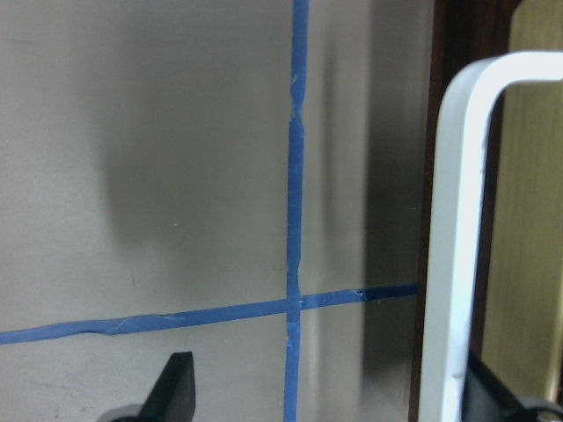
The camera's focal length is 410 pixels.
Between the surface at (x=487, y=308) and the surface at (x=21, y=216), the nearer to the camera turns out to be the surface at (x=487, y=308).
The estimated distance from the surface at (x=96, y=250) to the surface at (x=355, y=287) is 173 mm.
From where the picture was taken, the surface at (x=488, y=403) is about 113 mm away.
The surface at (x=286, y=249) appears at a camera distance of 270 mm.
The distance of the surface at (x=21, y=216) from the surface at (x=488, y=403) is about 231 mm.
As for the surface at (x=96, y=250) and the surface at (x=425, y=101), the farther away is the surface at (x=425, y=101).
From where the picture was taken, the surface at (x=355, y=287) is about 292 mm away.
